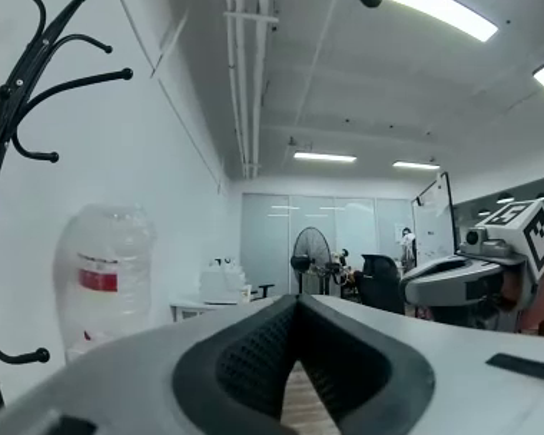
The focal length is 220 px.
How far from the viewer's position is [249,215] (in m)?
4.447

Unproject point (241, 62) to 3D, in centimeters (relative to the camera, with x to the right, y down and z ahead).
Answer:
(-28.8, -130.5, 156.4)

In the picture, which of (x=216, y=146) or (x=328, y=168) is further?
(x=328, y=168)

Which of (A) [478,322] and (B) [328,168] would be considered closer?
(A) [478,322]

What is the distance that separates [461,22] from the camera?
871 mm

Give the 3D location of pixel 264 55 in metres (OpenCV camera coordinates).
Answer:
(-0.094, -1.374, 1.547)

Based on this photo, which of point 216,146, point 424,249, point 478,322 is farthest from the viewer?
point 216,146

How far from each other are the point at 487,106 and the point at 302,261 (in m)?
4.333

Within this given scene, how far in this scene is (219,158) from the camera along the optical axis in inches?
135.51

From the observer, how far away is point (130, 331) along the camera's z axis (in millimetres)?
680

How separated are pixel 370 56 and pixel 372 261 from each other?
8.334 ft

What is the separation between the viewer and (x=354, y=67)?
2.389 meters

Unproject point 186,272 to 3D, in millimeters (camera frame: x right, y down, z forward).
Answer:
(-811, 532, 2019)

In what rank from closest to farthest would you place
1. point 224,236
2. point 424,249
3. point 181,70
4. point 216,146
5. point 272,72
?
point 181,70, point 424,249, point 272,72, point 216,146, point 224,236

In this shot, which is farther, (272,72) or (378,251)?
(378,251)

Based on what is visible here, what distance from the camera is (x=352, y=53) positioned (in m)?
2.158

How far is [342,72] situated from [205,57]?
72.08 inches

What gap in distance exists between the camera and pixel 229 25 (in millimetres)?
1203

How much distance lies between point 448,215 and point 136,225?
1768mm

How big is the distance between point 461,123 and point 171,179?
5.122m

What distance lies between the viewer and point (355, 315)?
0.084 metres

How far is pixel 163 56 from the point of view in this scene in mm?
1026

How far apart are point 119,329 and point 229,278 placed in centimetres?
106.5
